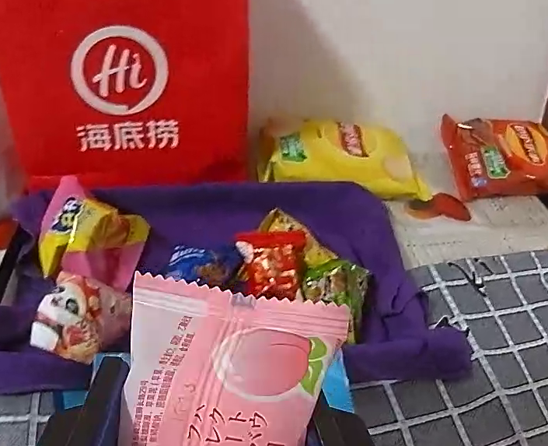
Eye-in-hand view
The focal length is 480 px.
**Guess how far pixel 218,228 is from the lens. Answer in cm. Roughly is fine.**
It's 45 centimeters away.

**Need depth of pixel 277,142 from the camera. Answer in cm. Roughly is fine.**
Maybe 50 centimeters.

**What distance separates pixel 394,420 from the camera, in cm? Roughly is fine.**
About 31 centimeters from the camera.

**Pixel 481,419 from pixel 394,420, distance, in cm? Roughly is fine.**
My estimate is 7 centimeters.

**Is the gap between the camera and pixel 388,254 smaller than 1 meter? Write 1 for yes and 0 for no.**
1

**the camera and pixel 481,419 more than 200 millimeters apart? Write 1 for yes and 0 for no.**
1

